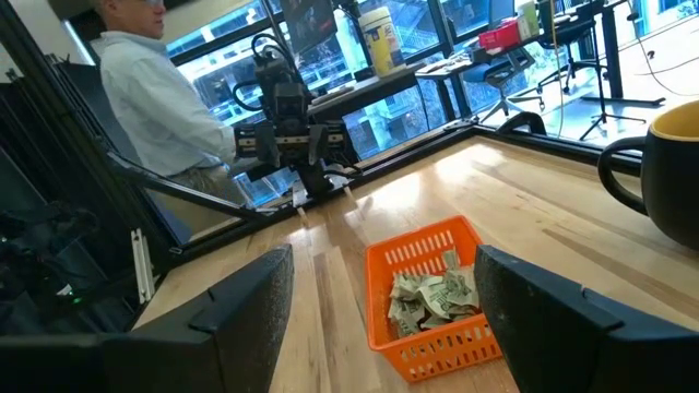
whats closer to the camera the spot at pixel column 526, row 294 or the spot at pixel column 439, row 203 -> The nearer one is the spot at pixel column 526, row 294.
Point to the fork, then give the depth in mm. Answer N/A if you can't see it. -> N/A
